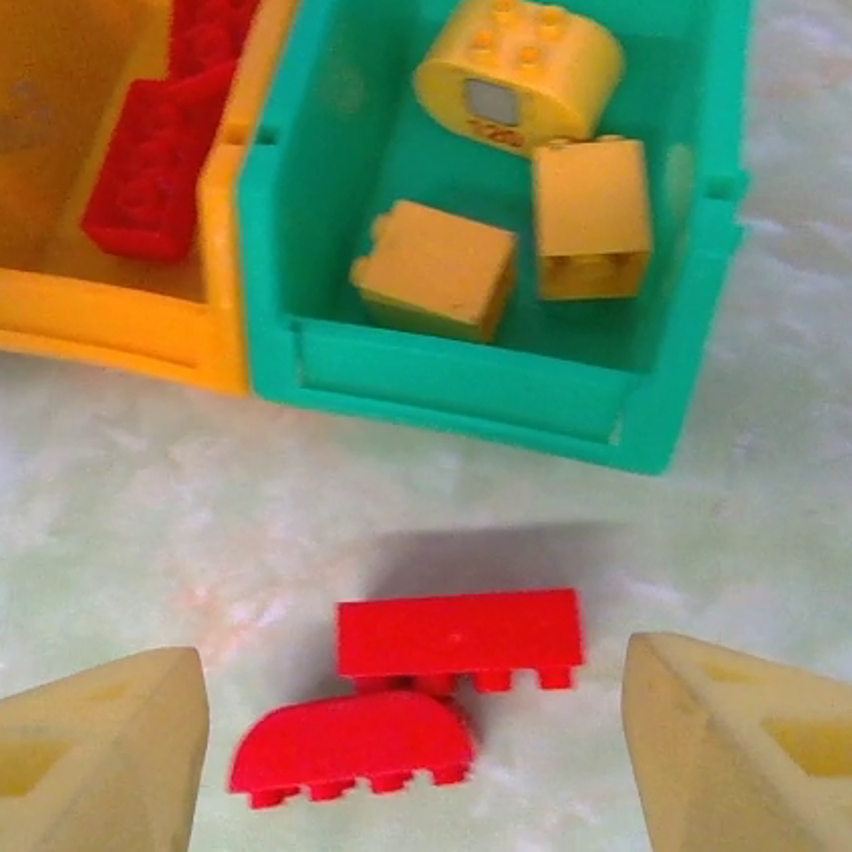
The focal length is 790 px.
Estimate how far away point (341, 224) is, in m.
0.25
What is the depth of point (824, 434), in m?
0.23
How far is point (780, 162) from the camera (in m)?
0.27
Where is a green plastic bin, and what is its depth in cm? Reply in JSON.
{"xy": [587, 379], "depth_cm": 20.4}
